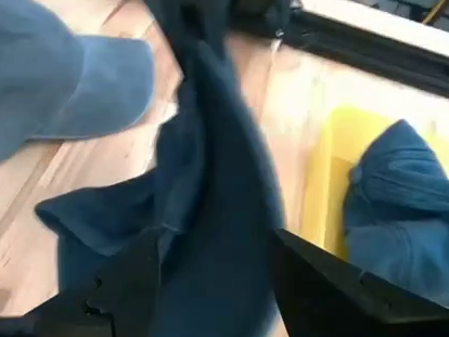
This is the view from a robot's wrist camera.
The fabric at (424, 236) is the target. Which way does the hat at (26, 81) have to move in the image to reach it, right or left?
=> right
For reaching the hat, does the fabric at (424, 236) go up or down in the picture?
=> up
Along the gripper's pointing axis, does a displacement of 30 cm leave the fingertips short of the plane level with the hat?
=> no
